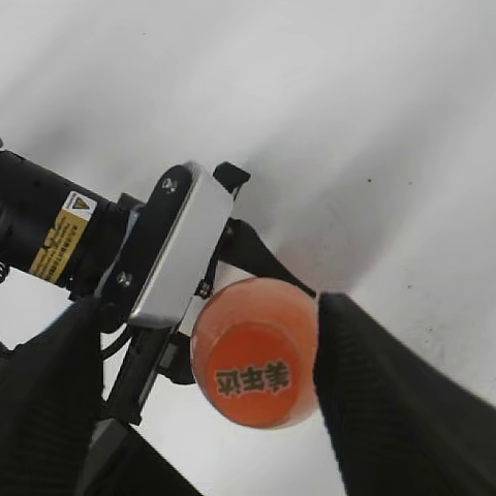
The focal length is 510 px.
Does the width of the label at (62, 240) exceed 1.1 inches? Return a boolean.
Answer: False
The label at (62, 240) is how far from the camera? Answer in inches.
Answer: 10.1 inches
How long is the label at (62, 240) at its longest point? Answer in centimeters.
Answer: 4.8 centimeters
